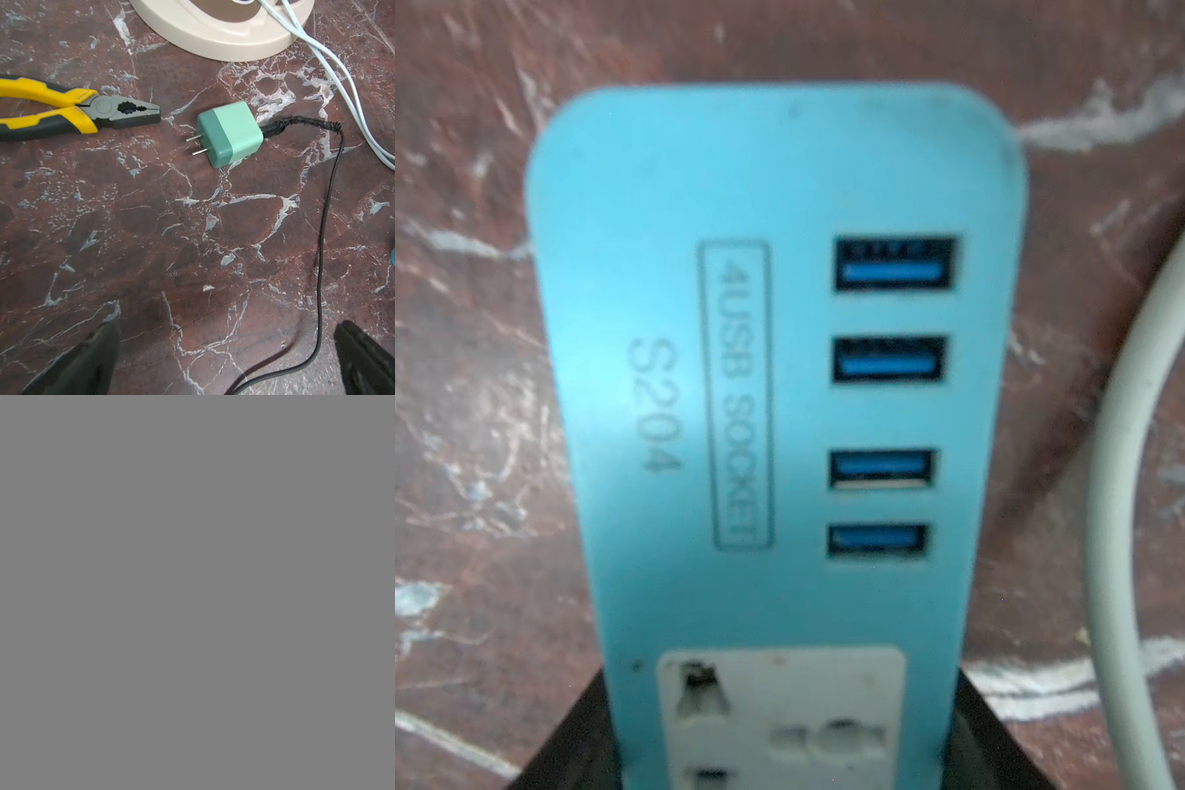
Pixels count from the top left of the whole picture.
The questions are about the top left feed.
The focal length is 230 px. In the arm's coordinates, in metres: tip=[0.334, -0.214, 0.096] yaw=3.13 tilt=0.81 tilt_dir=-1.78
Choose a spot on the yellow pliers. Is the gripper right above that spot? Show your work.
Yellow pliers: pixel (10, 87)
Where the gripper would land: (204, 308)
Gap right in the image ≈ -0.157 m
Gap up in the image ≈ 0.154 m
Image right, in the arm's axes = (cos(yaw), sin(yaw)) = (cos(3.13), sin(3.13)) = (-1.000, 0.012)
Image up, in the arm's axes = (-sin(yaw), cos(yaw)) = (-0.012, -1.000)
Move = gap right × image right + gap up × image up = -0.157 × (-1.000, 0.012) + 0.154 × (-0.012, -1.000) = (0.155, -0.156) m
New position = tip + move = (0.334, -0.214) + (0.155, -0.156) = (0.489, -0.370) m
Length of the move = √(0.155² + (-0.156)²) = 0.220 m
Lined up (within 0.02 m)? 0.220 ≥ 0.02, so no
